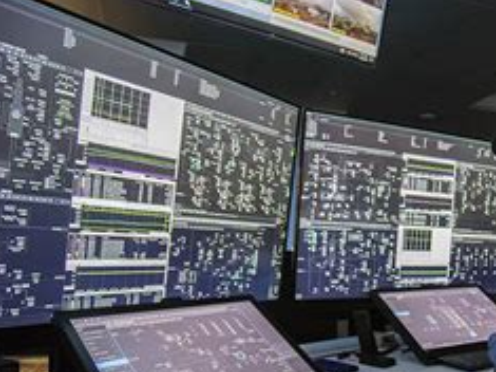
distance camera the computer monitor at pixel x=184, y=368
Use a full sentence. The range from the camera to the computer monitor at pixel x=184, y=368 is 124 cm.
